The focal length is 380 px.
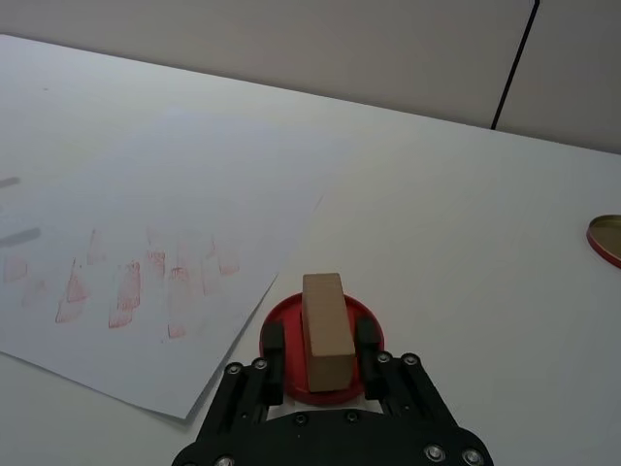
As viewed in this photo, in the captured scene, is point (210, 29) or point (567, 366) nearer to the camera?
point (567, 366)

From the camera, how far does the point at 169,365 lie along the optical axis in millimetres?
192

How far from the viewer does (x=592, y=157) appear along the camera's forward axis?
370mm

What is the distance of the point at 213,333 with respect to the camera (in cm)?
20.9

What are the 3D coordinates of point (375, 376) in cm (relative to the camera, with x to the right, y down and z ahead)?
(2.6, 5.5, 14.6)

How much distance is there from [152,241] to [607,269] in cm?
31.8

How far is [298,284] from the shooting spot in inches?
9.61

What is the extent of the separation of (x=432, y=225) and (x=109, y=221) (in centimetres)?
24.1

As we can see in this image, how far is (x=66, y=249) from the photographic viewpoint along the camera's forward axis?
252mm

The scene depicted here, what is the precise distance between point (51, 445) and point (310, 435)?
130 mm

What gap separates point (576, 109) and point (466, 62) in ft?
0.39

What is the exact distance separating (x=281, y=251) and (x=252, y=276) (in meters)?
0.03

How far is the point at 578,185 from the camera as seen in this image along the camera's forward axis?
0.34m

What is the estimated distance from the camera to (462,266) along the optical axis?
0.867 feet

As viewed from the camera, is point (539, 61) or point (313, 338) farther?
point (539, 61)

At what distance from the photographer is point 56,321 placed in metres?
0.21

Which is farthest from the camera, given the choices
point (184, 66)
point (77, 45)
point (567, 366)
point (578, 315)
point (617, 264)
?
point (77, 45)

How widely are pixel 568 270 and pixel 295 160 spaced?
0.23m

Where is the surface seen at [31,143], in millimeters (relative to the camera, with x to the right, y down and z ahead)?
(-262, -85, 357)

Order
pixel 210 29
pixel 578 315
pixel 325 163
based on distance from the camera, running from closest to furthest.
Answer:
pixel 578 315 → pixel 325 163 → pixel 210 29

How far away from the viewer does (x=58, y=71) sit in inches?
19.84

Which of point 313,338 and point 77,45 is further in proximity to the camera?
point 77,45

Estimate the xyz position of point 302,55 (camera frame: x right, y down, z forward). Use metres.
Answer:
(-0.007, -0.213, 0.456)
